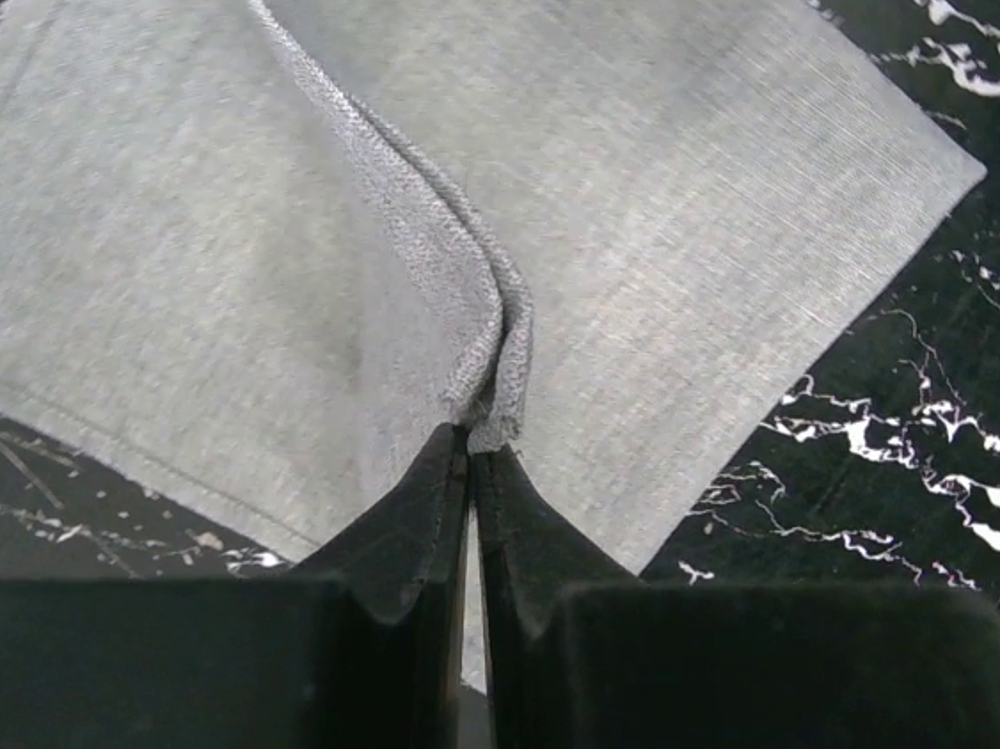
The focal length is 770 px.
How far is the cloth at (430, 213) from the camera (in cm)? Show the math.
Actual span: about 26.1 cm
Edges: (9, 2), (782, 390)
Span in the image = sqrt((782 - 9)^2 + (390 - 2)^2) = 865 px
Depth = focal length * actual span / span in the image = 770 * 26.1 / 865 = 23.2 cm
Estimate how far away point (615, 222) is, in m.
0.250
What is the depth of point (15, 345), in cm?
24.3
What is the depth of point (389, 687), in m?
0.049
